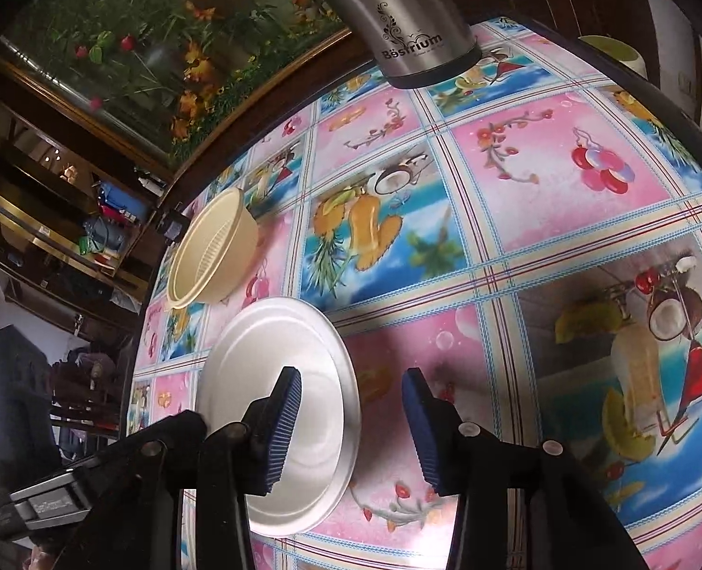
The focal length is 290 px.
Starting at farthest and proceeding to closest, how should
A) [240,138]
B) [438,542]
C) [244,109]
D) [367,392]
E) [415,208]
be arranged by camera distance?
[240,138] > [244,109] > [415,208] > [367,392] > [438,542]

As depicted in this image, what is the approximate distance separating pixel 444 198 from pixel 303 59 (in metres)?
1.026

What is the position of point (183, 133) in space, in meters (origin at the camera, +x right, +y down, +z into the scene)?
(-0.781, -0.724, 1.079)

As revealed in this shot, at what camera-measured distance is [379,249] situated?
7.71 inches

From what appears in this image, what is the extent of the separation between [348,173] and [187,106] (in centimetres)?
118.1

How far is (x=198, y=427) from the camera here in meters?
0.107

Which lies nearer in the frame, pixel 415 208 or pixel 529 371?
pixel 529 371

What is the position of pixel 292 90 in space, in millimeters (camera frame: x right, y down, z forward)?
(-219, -746, 928)

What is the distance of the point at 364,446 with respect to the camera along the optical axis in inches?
5.55

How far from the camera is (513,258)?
0.453 ft

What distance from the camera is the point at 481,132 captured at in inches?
7.37

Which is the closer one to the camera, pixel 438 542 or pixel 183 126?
pixel 438 542

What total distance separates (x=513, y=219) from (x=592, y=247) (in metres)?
0.049

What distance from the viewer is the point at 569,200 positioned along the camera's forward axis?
0.421 feet

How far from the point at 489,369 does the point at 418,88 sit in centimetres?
29.2

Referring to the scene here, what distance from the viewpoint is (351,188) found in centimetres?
24.4

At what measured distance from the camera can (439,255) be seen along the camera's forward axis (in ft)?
0.547

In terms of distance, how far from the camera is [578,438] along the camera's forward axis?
0.084m

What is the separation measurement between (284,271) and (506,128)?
21.6cm

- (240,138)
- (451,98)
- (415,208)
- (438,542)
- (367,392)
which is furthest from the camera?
(240,138)

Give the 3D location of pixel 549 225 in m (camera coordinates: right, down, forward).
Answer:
(0.108, -0.034, 0.132)

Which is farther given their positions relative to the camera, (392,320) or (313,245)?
(313,245)

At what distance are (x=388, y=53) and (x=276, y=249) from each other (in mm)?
239
